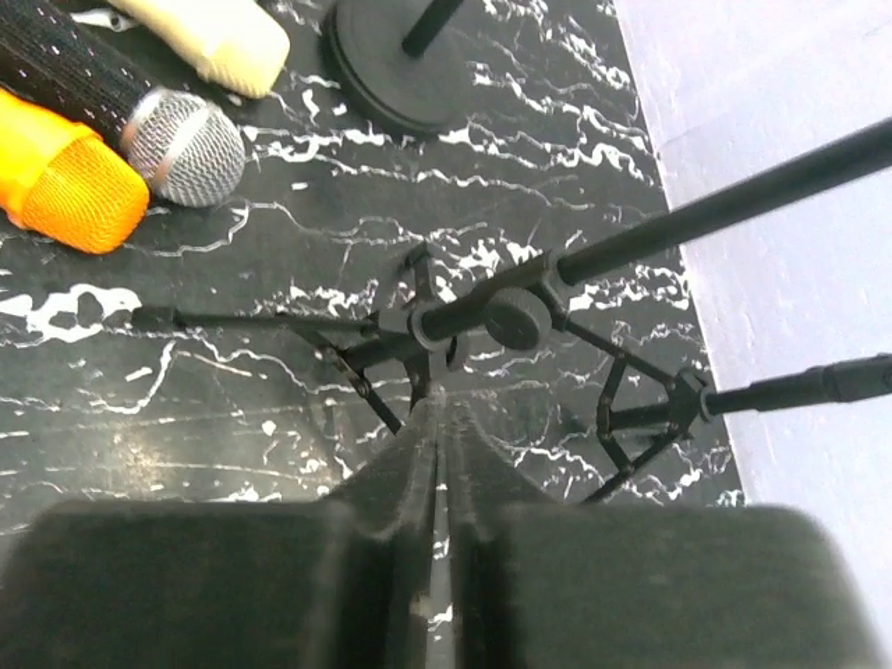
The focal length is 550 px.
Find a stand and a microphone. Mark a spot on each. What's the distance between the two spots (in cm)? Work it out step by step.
Stand: pixel (392, 59), depth ≈ 36.8 cm
Microphone: pixel (70, 188), depth ≈ 21.2 cm
Offset across the image ≈ 17.2 cm
Depth offset = 36.8 − 21.2 = 15.6 cm
Straight-line distance = √(offset across the image² + depth offset²) = √(17.2² + 15.6²) = 23.2 cm
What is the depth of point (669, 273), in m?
0.544
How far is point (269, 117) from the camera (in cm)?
32.3
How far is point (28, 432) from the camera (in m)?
0.220
